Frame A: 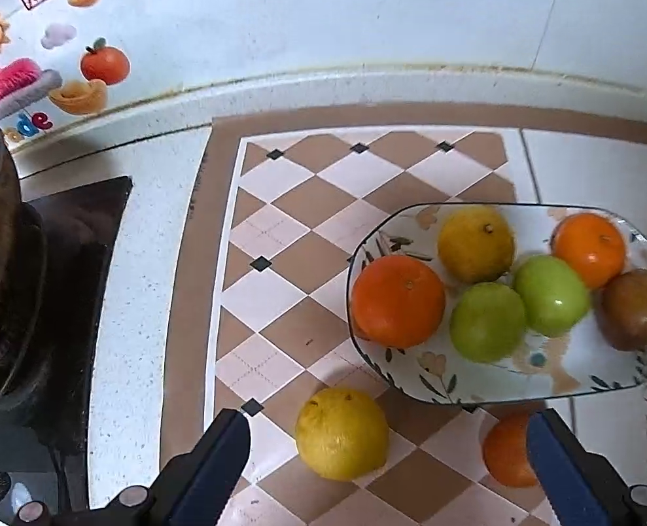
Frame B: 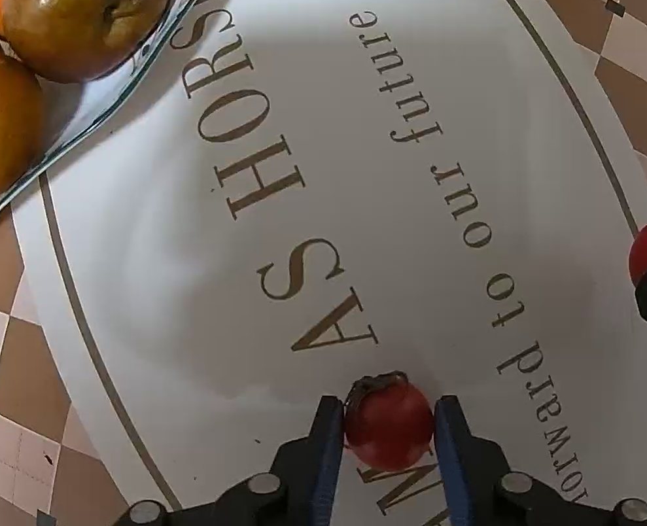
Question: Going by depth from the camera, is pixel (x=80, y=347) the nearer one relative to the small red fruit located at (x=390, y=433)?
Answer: nope

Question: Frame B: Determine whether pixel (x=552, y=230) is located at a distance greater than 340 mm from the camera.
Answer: nope

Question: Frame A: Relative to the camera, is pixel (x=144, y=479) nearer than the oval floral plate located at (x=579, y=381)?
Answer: nope

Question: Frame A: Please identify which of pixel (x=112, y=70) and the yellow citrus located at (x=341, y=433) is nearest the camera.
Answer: yellow citrus located at (x=341, y=433)

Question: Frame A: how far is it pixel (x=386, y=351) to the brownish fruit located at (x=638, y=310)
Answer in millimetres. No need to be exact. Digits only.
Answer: 183

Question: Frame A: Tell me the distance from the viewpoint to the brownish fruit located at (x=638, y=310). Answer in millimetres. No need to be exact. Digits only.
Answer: 209

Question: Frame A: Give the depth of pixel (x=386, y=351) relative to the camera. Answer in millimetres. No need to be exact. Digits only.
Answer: 274

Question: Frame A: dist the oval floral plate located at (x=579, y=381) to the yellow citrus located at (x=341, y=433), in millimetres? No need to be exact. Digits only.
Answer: 176

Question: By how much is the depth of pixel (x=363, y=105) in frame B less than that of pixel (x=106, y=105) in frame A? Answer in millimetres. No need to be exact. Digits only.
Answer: 257

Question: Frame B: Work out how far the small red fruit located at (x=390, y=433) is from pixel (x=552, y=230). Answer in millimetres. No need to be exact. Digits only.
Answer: 97

